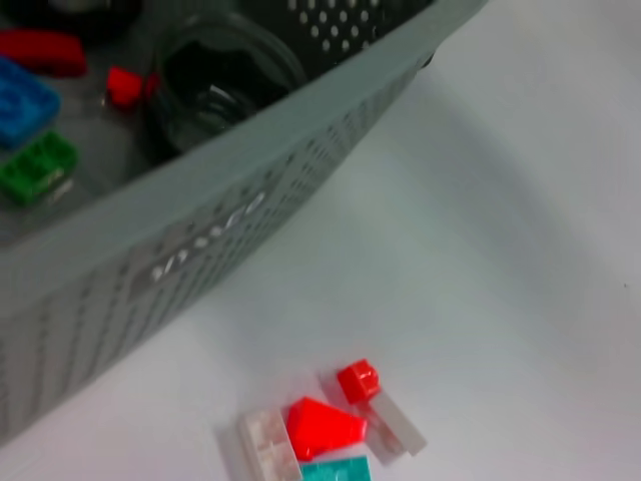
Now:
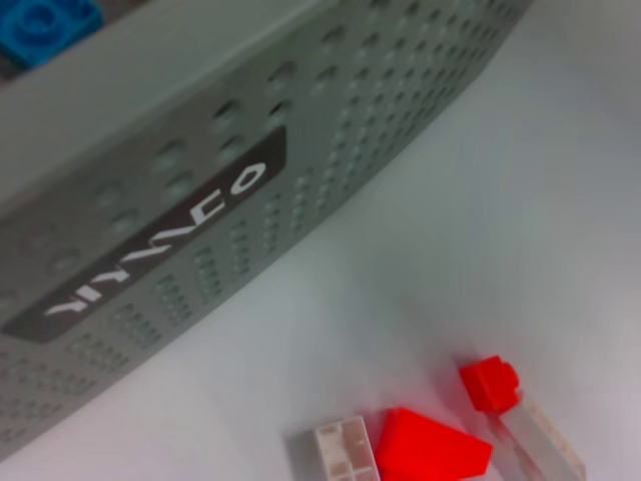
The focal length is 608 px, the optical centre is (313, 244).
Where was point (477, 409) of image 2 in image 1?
[350, 403]
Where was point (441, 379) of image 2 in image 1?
[325, 381]
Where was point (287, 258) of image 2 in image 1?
[209, 295]
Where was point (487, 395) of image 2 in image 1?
[360, 385]
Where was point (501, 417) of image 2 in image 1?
[369, 402]
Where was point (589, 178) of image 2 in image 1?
[406, 245]
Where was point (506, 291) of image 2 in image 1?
[362, 319]
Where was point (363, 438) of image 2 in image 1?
[279, 421]
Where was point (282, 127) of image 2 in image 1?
[283, 172]
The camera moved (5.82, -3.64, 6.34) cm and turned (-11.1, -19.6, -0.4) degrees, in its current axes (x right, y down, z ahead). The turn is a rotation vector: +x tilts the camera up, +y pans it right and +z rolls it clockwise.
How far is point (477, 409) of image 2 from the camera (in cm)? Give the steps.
Match in image 1: (350, 403)
Lens distortion: small
Corrected for the turn = (350, 403) rotated by (11.1, 19.6, 0.4) degrees = (567, 290)
Parallax in y = 290 - 409 = -119 px
Pixels from centre = 290 - 244 = 46 px
Depth = (focal length * move down - pixels from centre * move ahead) / parallax = (608 * (-3.64) - 46 * 6.34) / (-119) = (-2213.12 - 291.64) / (-119) = -2504.76 / (-119) = 21.0 cm
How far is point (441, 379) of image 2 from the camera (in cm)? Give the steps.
Match in image 1: (325, 381)
Lens distortion: small
Corrected for the turn = (325, 381) rotated by (11.1, 19.6, 0.4) degrees = (540, 266)
Parallax in y = 266 - 379 = -113 px
Pixels from centre = 266 - 244 = 22 px
Depth = (focal length * move down - pixels from centre * move ahead) / parallax = (608 * (-3.64) - 22 * 6.34) / (-113) = (-2213.12 - 139.48) / (-113) = -2352.6 / (-113) = 20.8 cm
